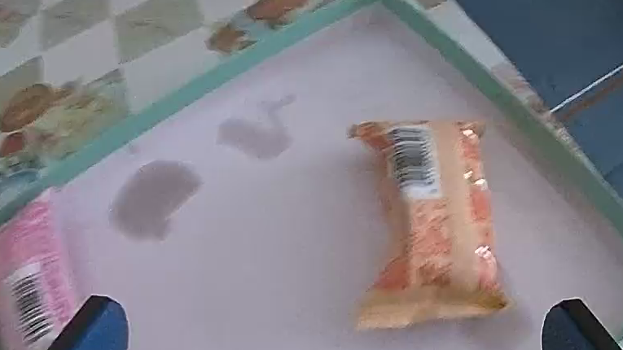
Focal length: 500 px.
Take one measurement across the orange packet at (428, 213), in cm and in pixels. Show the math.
Real span ≈ 8.8 cm
Endpoints: (425, 121), (433, 321)
Span in pixels = √((433 - 425)² + (321 - 121)²) = 200 px
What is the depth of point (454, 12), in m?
0.311
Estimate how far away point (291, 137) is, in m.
0.274
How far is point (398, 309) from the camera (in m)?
0.194
